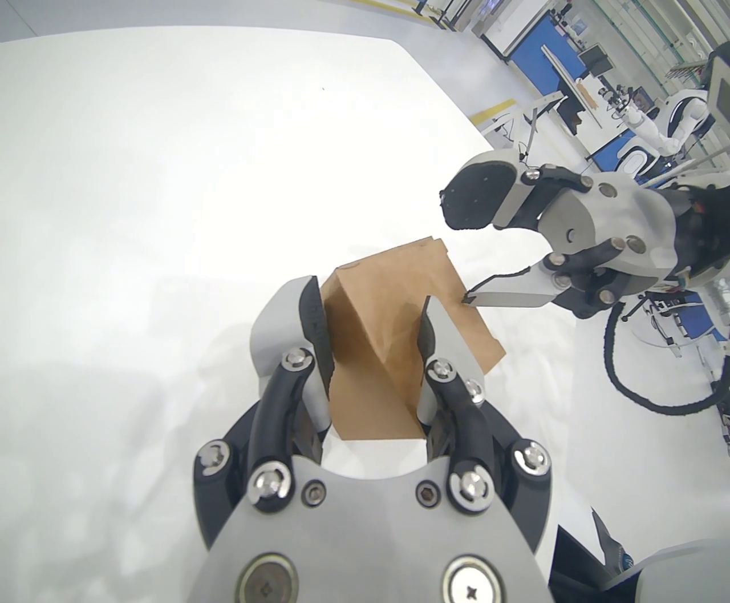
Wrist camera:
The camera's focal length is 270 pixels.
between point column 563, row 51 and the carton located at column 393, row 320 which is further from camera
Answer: point column 563, row 51
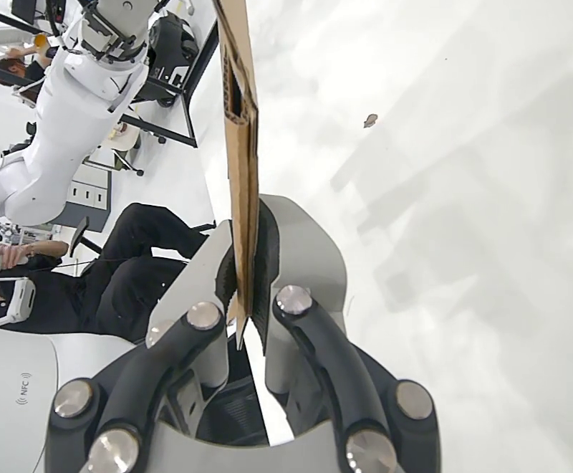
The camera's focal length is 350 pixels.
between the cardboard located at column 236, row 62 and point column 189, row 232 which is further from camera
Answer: point column 189, row 232
